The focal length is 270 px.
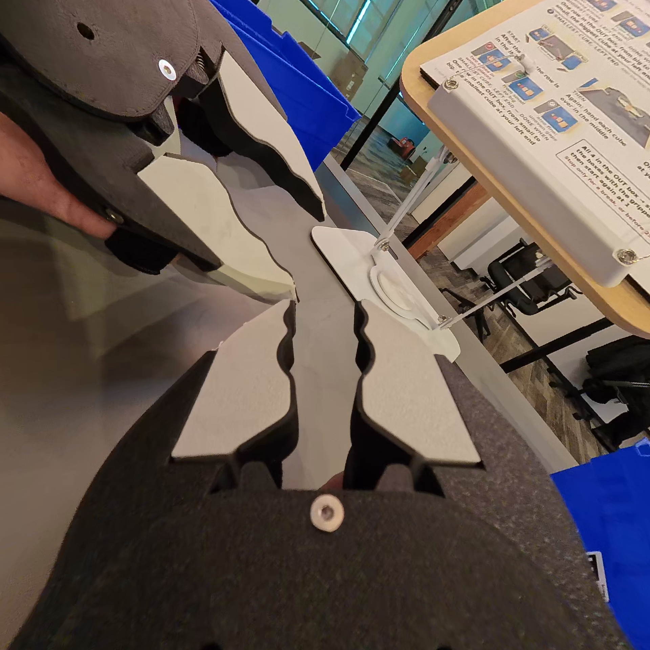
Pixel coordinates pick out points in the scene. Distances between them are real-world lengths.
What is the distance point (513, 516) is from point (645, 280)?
0.829 feet

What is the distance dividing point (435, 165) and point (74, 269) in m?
0.308

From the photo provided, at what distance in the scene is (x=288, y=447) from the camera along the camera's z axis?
2.98 inches

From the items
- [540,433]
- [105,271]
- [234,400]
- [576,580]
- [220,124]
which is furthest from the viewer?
[540,433]

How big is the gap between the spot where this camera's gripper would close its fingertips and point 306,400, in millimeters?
77

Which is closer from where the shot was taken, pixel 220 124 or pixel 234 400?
pixel 234 400

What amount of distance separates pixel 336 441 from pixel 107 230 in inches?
6.54

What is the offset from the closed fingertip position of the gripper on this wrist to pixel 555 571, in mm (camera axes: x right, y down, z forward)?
(38, 52, -97)

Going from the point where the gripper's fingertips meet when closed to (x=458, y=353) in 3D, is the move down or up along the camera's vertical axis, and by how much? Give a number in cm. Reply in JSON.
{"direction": "down", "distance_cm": 4.9}

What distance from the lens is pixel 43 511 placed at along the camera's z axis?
95 mm

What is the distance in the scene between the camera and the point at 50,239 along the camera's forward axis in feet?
0.483

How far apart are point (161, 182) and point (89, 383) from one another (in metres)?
0.094

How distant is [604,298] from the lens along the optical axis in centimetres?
20.2

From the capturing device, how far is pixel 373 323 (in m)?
0.108

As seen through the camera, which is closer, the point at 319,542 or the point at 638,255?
the point at 319,542

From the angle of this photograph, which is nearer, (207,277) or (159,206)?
(159,206)

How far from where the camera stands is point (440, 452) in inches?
2.50

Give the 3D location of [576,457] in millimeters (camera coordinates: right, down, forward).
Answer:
(2258, 1192, 2454)

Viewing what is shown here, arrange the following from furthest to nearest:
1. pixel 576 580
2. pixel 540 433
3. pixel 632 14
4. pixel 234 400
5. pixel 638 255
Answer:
pixel 540 433, pixel 632 14, pixel 638 255, pixel 234 400, pixel 576 580

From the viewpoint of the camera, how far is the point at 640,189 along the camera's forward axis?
8.60 inches

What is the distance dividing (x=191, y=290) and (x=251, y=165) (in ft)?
0.415

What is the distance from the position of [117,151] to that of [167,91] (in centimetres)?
3.0

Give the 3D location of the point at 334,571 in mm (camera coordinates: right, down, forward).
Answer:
(2, 38, 43)

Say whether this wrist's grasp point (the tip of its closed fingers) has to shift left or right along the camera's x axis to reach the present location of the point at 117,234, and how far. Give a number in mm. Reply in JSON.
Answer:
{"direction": "left", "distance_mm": 85}

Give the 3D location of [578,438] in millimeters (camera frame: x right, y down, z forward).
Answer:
(2591, 1163, 2792)

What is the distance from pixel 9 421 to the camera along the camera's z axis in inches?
4.02

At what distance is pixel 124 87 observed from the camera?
0.281 ft
